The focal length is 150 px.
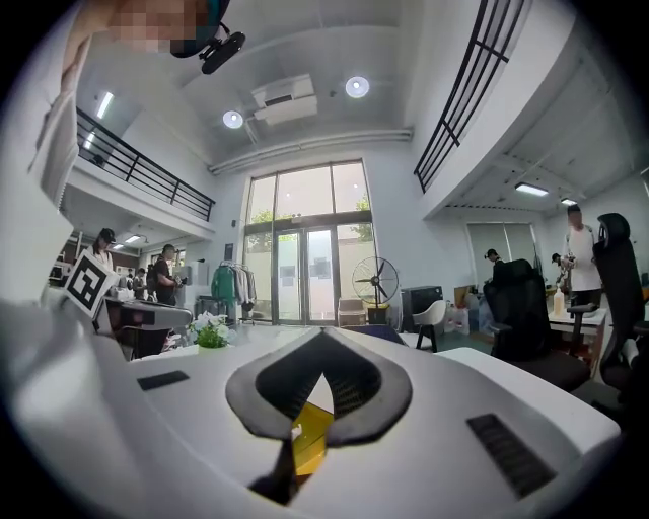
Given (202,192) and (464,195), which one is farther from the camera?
(202,192)

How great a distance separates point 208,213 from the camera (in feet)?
13.171

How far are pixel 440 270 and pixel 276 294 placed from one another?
3.817m

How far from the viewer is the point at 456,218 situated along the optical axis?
2973mm

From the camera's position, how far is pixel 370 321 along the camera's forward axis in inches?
106.35

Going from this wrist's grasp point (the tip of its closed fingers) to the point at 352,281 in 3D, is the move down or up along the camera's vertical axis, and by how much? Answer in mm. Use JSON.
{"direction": "down", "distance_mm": 543}

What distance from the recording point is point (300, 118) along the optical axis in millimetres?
3549

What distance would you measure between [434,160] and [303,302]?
417.5cm

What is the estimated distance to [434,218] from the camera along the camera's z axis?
3.067 metres

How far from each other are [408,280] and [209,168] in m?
6.460

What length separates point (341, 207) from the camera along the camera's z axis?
3786 millimetres

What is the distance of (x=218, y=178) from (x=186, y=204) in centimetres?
160.3

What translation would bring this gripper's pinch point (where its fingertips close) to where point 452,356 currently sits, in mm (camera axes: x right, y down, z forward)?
(442, 295, 274)

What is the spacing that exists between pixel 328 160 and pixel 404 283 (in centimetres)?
381.3

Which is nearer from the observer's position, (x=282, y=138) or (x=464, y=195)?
(x=464, y=195)

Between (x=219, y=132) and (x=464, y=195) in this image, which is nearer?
(x=464, y=195)

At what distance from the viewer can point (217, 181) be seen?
4345 mm

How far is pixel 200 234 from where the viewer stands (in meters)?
3.635

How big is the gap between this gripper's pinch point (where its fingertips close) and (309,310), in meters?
3.553

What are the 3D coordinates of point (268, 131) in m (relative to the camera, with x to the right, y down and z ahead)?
(-1.785, -3.848, 3.874)

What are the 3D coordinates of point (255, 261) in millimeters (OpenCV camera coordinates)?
(-1894, 167, 3921)

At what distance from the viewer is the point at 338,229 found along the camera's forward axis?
368.9 cm

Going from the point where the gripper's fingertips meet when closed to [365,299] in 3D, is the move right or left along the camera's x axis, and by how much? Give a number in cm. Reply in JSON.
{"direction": "right", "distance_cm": 84.7}

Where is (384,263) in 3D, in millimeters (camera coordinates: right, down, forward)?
(992, 138, 2485)

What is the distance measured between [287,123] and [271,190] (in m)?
2.121
